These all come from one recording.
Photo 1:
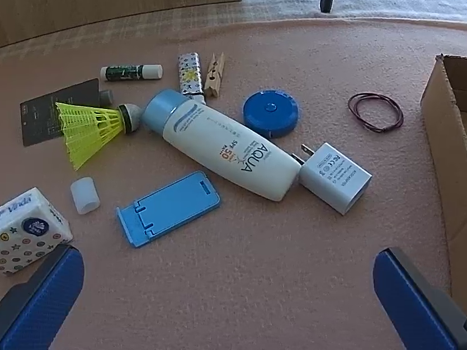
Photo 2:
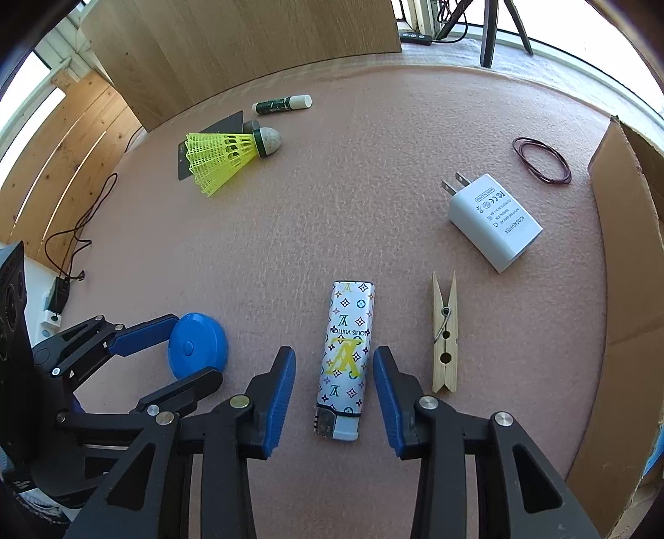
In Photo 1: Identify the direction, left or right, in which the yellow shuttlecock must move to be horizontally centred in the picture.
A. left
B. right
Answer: B
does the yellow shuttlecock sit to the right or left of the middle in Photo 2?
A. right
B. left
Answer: B
